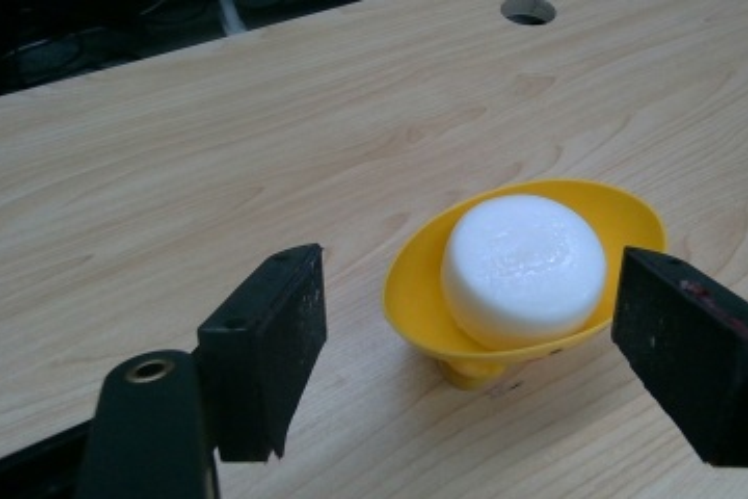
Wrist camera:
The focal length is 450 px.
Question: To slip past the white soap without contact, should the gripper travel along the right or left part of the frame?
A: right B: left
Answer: B

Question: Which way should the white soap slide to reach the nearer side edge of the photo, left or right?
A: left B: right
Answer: B

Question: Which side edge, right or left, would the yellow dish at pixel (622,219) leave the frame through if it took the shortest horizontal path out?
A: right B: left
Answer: A

